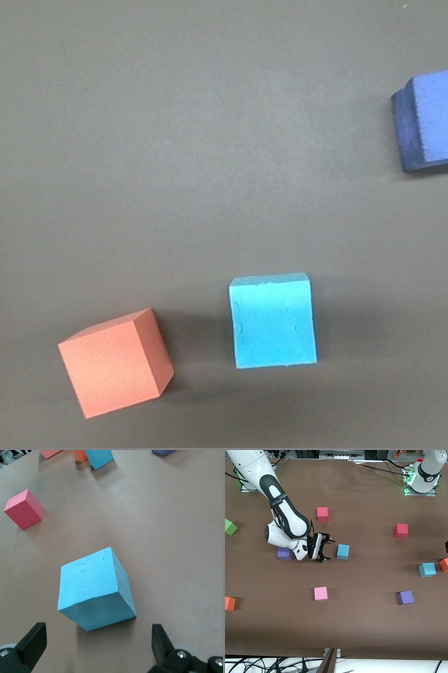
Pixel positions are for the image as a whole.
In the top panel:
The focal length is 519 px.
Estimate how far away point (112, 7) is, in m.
0.404
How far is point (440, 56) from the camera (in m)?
0.400
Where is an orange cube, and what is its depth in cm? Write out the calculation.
Position in the image: (116, 363)
Edge pixels: (103, 323), (132, 405)
Size in pixels = √((132 − 103)² + (405 − 323)²) = 87 px
Actual size ≈ 6.3 cm
Depth = focal length × actual size ÷ size in pixels = 519 × 6.3 ÷ 87 = 37.6 cm
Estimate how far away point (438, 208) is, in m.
0.414
